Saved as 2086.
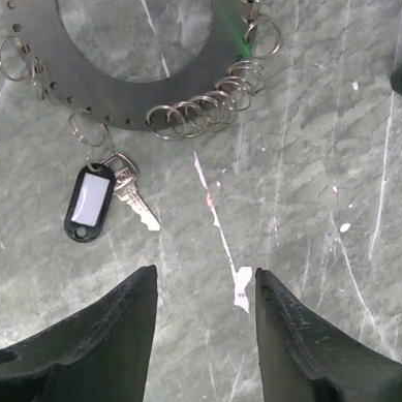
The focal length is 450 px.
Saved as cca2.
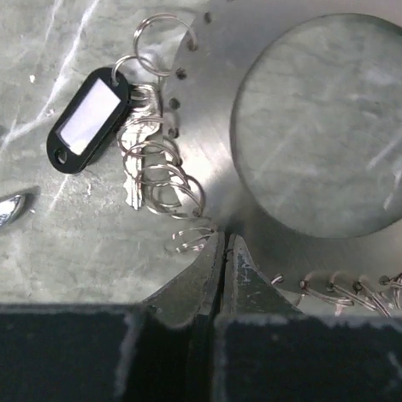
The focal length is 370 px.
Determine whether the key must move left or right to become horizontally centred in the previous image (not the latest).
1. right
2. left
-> 1
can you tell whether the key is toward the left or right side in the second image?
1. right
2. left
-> 2
